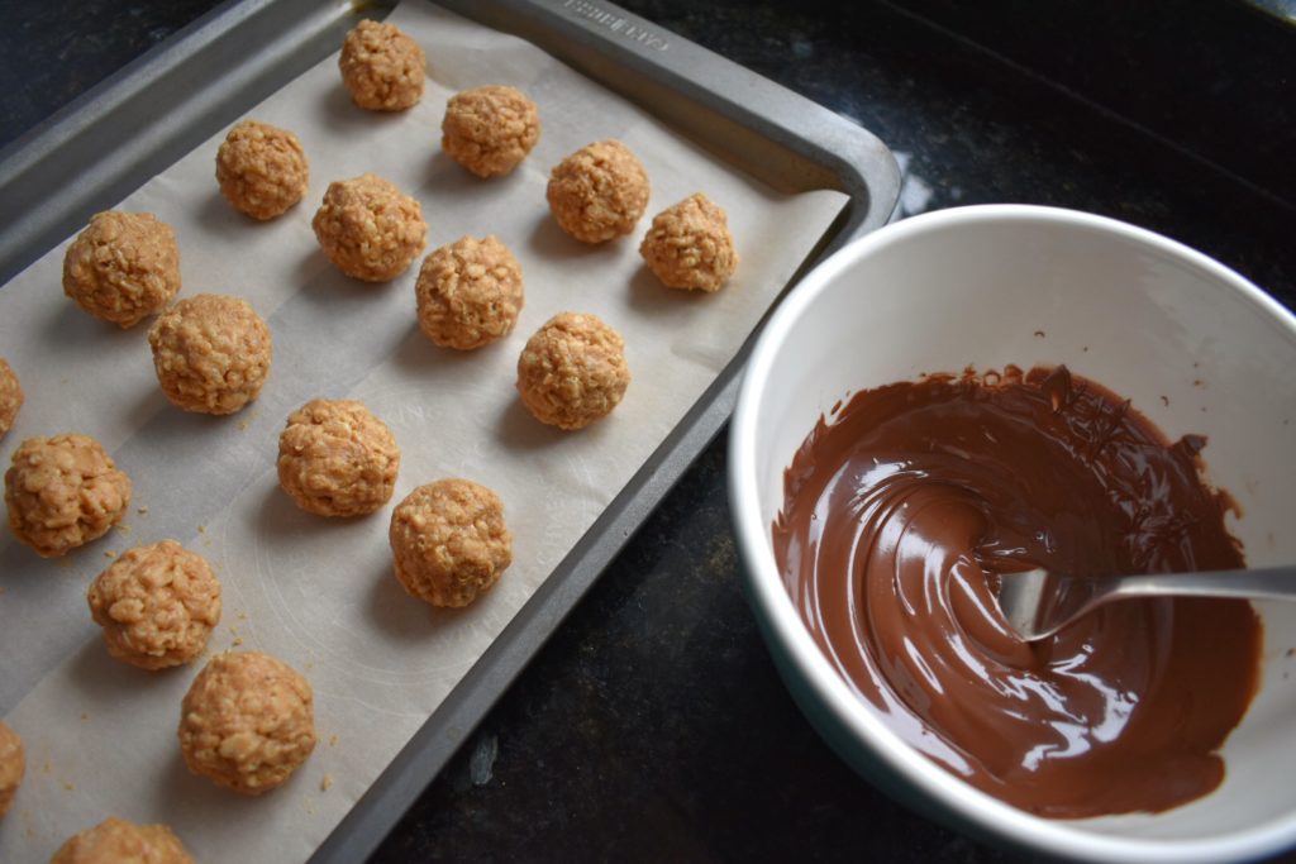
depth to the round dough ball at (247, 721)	0.319 meters.
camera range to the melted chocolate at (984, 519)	0.313 meters.
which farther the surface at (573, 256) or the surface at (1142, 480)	The surface at (573, 256).
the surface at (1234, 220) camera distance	0.432 meters.
